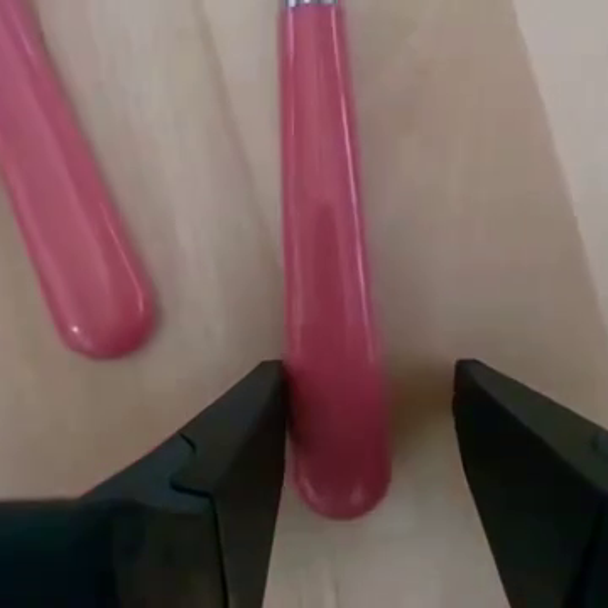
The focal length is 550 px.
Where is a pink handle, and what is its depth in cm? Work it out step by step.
Location: (95, 286)
Endpoints: (5, 187), (91, 155)
Span in the image = sqrt((91 - 5)^2 + (187 - 155)^2) = 92 px
Real span: about 1.8 cm
Depth = focal length * real span / span in the image = 550 * 1.8 / 92 = 10.8 cm
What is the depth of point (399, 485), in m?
0.11
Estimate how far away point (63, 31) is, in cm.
10.7
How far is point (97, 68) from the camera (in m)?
0.11
